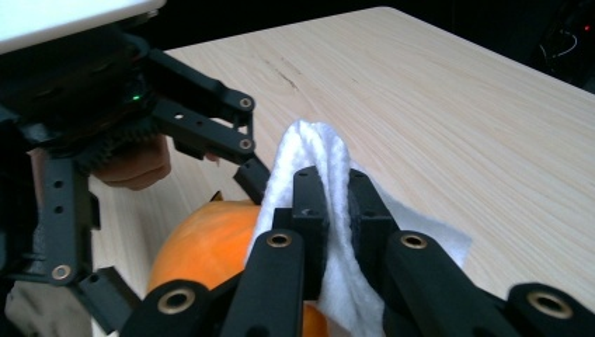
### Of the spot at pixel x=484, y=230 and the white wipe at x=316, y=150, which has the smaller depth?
white wipe at x=316, y=150

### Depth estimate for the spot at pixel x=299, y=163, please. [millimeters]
116

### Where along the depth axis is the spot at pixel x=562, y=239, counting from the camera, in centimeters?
24.6

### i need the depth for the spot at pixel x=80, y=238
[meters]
0.120

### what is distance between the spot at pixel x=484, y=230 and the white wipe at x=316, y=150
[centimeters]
21.3

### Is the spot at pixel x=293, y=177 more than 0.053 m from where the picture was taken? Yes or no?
Yes

